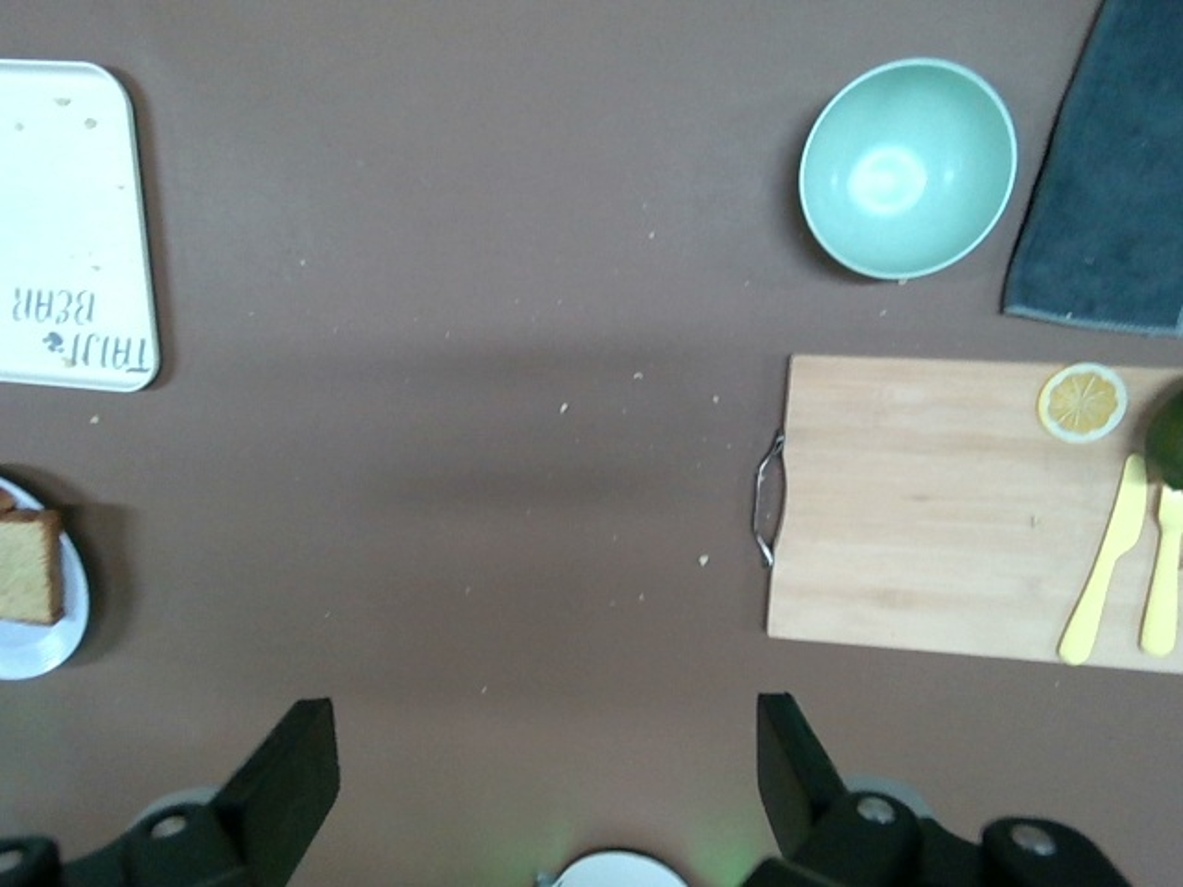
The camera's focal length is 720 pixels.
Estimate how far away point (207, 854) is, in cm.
9.6
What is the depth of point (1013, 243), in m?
0.502
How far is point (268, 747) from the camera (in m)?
0.126
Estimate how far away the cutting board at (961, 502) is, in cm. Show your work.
Physical size ~ 23.6 cm
Edges: (786, 487), (1108, 515)
Size in pixels = sqrt((1108 - 786)**2 + (515 - 487)**2) = 323 px
Depth = focal length * physical size / size in pixels = 720 * 23.6 / 323 = 52.6 cm
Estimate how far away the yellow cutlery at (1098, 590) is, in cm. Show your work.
Physical size ~ 16.7 cm
Edges: (1072, 664), (1145, 463)
Size in pixels = sqrt((1145 - 1072)**2 + (664 - 463)**2) = 214 px
Depth = focal length * physical size / size in pixels = 720 * 16.7 / 214 = 56.2 cm
